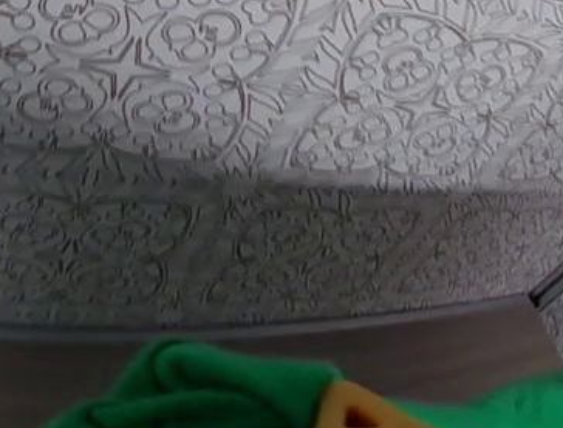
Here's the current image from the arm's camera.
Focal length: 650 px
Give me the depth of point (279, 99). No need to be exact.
45 cm
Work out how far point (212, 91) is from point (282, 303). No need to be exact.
33 cm
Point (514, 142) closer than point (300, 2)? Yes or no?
No
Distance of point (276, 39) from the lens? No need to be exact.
41 cm
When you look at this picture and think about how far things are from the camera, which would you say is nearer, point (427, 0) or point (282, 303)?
Point (427, 0)
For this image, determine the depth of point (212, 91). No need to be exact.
42 cm
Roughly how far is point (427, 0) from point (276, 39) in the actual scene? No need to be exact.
11 cm
